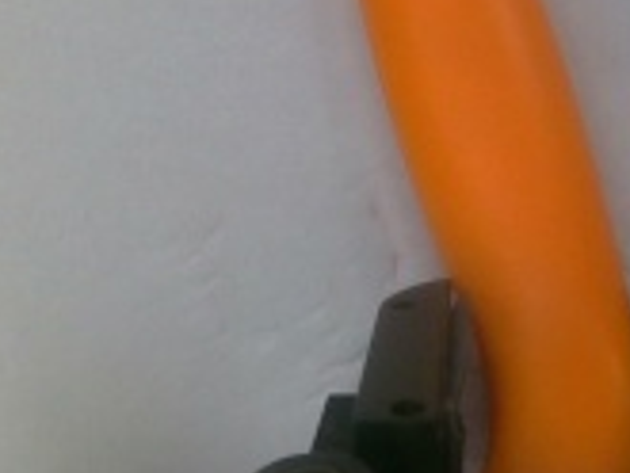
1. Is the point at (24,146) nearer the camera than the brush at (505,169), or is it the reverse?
The brush at (505,169)
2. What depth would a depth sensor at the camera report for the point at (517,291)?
Approx. 3.3 in
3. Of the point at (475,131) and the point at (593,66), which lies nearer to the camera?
The point at (475,131)
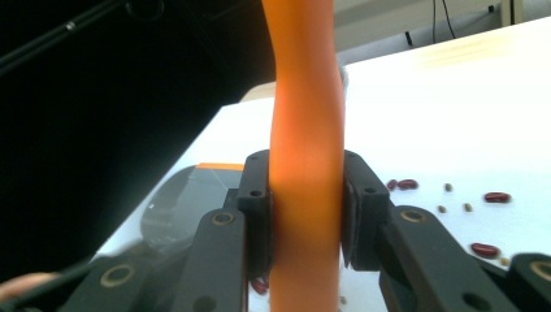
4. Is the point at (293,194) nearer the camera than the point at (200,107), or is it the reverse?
The point at (293,194)
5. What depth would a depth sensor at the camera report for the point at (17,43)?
Approx. 35.3 in
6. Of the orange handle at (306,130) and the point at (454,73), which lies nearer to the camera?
The orange handle at (306,130)
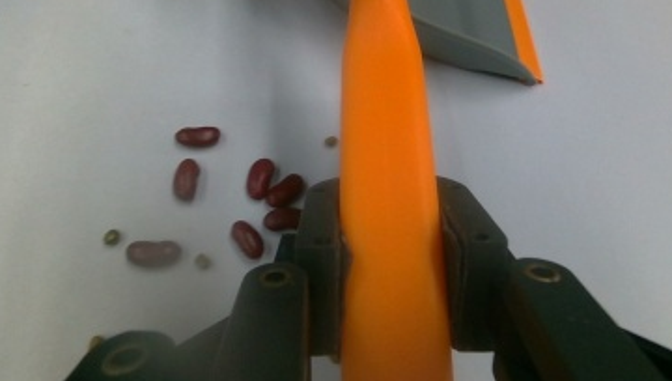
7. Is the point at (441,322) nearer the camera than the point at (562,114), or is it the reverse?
The point at (441,322)
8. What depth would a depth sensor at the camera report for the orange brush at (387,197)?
Approx. 3.2 in
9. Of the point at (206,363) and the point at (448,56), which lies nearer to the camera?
The point at (206,363)
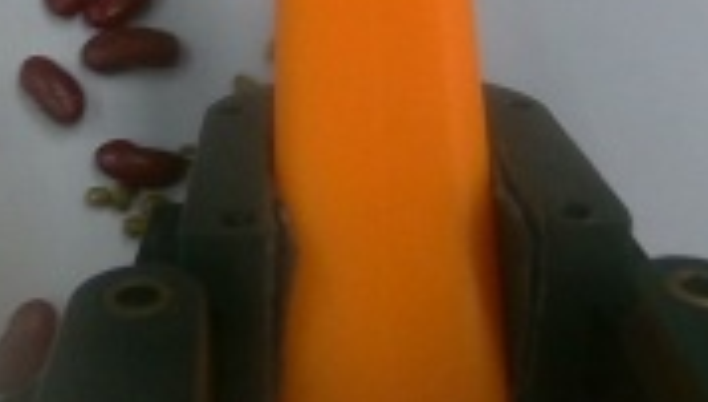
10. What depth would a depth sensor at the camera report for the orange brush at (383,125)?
Approx. 3.2 in
